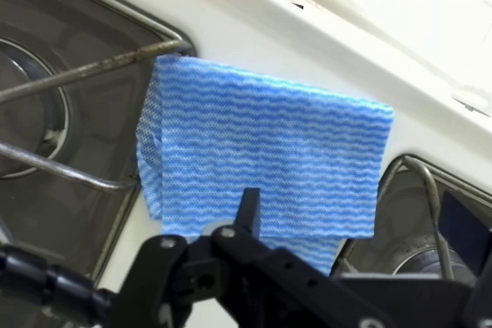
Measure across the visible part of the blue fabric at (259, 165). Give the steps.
Physical size ≈ 18.6 cm
Edges: (136, 135), (376, 194)
Size in the image = √((376 − 136)² + (194 − 135)²) = 247 px
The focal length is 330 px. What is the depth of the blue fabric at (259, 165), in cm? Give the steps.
Depth = focal length × physical size ÷ size in the image = 330 × 18.6 ÷ 247 = 24.9 cm
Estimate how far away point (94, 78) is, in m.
0.234
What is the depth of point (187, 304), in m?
0.113
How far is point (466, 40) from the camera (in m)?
1.176
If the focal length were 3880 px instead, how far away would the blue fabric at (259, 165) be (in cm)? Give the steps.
Depth = focal length × physical size ÷ size in the image = 3880 × 18.6 ÷ 247 = 292.2 cm
